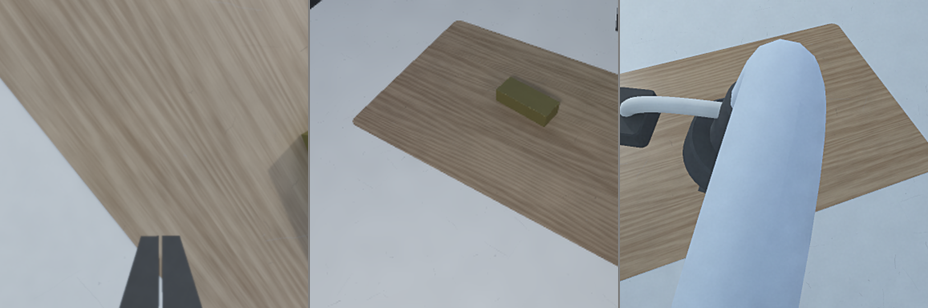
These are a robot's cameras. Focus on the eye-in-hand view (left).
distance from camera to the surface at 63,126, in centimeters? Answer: roughly 21.8 centimeters
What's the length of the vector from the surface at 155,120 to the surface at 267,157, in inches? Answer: roughly 3.5 inches
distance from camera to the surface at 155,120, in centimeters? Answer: roughly 22.7 centimeters
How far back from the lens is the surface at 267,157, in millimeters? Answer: roughly 243 millimeters
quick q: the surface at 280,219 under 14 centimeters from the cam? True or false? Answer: false
